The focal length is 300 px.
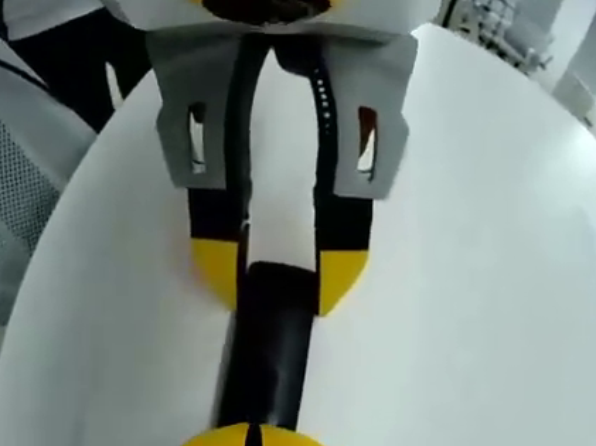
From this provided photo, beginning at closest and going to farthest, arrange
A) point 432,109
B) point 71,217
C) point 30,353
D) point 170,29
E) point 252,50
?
point 170,29 → point 252,50 → point 30,353 → point 71,217 → point 432,109

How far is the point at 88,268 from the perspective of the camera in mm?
154

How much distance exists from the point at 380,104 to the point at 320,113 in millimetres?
24

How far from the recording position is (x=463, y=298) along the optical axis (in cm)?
18.1

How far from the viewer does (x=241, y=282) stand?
150 mm

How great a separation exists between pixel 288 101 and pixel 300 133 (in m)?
0.046

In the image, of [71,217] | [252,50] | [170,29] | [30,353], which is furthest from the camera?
[71,217]

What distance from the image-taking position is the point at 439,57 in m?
0.393

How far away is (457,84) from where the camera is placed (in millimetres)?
349

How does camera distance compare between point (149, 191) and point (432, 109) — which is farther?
point (432, 109)

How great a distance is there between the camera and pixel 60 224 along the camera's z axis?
16.6 centimetres

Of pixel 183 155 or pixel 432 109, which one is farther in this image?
pixel 432 109

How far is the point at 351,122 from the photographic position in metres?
0.103

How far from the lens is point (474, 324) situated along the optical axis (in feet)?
0.566

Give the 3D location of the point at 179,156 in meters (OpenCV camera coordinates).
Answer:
(-0.046, -0.028, 0.112)

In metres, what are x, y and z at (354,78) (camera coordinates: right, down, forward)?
(0.021, -0.050, 0.093)

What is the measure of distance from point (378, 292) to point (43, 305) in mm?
216

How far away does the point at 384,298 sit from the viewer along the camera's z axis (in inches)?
6.79

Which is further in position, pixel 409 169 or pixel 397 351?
pixel 409 169

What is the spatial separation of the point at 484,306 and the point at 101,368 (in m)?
0.254

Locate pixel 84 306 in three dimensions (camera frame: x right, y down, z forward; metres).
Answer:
(-0.128, 0.046, 0.141)

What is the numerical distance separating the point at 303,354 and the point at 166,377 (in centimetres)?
7.5
